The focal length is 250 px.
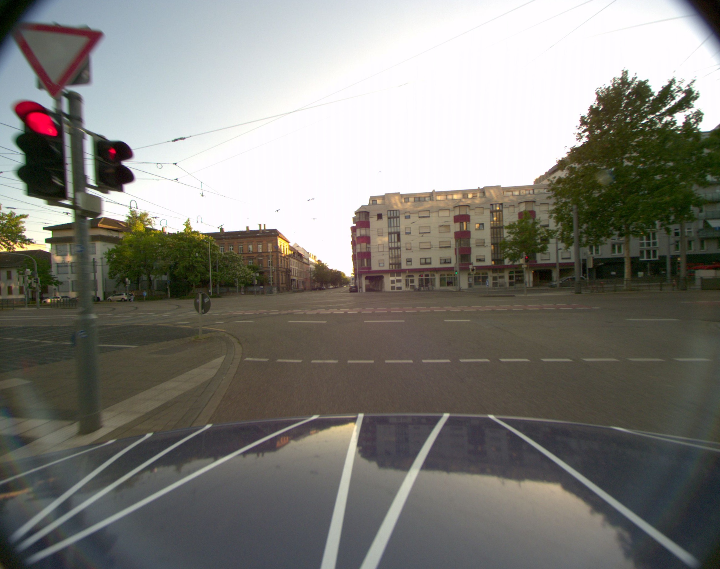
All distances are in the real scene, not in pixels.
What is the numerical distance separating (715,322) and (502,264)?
3618 cm

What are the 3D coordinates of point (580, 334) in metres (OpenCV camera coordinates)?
(6.32, 1.37, 7.29)

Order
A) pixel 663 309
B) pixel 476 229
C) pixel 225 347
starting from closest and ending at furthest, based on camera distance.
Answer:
pixel 225 347 < pixel 663 309 < pixel 476 229

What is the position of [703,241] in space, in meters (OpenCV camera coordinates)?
(54.22, -7.18, 40.09)

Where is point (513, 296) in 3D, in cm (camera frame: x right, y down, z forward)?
(1285, 73, 2135)

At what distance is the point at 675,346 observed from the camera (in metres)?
5.83

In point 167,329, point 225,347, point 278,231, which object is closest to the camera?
point 225,347

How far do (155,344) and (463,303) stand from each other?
15350mm

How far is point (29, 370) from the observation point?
507 cm

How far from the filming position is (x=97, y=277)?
169 feet

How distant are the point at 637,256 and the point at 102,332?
208 feet

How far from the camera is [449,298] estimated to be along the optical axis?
21175 millimetres

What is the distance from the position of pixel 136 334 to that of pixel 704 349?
15841 mm

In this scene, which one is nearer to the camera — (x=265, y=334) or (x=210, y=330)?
(x=265, y=334)

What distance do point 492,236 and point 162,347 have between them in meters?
47.3

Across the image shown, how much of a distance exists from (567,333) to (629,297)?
1419 centimetres

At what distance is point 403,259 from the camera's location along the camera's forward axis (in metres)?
45.1

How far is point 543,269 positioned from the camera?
1856 inches

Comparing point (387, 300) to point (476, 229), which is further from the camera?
point (476, 229)

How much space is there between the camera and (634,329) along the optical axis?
25.9 ft

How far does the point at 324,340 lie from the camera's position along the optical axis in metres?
7.31

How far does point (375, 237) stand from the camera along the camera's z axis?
149 ft

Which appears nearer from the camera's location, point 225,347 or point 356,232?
point 225,347
